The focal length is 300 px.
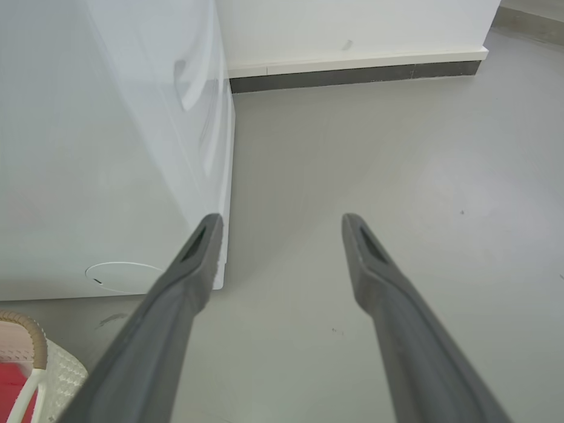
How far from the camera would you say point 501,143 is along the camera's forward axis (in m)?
0.663

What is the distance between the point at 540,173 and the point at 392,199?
32.2 cm

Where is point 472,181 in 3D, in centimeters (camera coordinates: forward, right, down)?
(60.0, 38.4, -6.1)

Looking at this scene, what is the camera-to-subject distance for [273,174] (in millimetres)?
645

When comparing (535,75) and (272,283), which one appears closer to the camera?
(272,283)

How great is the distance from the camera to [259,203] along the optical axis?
0.597 m

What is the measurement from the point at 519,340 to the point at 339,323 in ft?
0.823

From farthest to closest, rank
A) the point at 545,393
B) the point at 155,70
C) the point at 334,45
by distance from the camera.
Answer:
1. the point at 334,45
2. the point at 545,393
3. the point at 155,70

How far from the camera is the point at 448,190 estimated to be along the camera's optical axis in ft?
1.935

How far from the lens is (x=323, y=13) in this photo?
2.273ft

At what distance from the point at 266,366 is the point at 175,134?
1.071 feet

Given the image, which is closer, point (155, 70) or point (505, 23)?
point (155, 70)

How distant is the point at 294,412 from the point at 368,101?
711mm

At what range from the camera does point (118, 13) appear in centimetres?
18.3

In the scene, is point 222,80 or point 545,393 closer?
point 545,393

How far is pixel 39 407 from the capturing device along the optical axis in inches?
10.58

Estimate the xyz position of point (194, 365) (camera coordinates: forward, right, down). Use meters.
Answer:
(0.418, -0.123, 0.216)

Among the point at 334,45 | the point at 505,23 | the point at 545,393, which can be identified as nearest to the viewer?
the point at 545,393

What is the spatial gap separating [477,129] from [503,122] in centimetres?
7.5

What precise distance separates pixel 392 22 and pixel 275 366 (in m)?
0.792

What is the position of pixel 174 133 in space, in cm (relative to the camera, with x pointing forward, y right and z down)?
(28.1, -10.3, -7.5)

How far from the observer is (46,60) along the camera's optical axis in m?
0.169

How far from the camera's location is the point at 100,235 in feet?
1.039
